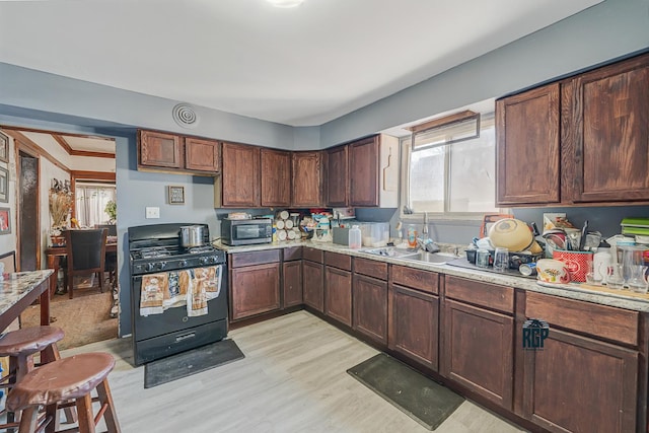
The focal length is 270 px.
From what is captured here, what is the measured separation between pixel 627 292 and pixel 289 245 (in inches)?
108

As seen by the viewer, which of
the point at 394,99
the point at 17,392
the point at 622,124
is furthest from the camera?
the point at 394,99

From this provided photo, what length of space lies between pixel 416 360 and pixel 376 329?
43cm

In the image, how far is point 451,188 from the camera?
8.78 ft

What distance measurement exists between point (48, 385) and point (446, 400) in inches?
86.2

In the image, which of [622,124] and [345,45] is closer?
[622,124]

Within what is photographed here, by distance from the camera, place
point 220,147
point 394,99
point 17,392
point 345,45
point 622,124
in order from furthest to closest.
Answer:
point 220,147, point 394,99, point 345,45, point 622,124, point 17,392

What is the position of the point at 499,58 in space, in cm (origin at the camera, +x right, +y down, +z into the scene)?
(125, -113, 192)

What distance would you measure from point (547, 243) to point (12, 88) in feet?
13.4

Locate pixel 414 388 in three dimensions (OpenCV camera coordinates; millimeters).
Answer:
(663, 1274, 1995)

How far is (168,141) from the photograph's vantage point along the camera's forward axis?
283cm

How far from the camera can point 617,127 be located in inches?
58.2

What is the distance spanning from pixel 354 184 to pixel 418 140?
860 millimetres

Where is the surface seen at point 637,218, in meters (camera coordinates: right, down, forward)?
(1.81, 0.01, 1.56)

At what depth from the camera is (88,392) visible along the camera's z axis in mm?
1116

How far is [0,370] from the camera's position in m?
1.83

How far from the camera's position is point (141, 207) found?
293cm

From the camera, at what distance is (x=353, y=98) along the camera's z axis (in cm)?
285

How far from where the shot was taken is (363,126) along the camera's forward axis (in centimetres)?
304

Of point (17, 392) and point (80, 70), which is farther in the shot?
point (80, 70)

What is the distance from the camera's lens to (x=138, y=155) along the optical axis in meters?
2.69

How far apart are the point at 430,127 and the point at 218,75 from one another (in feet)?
6.52
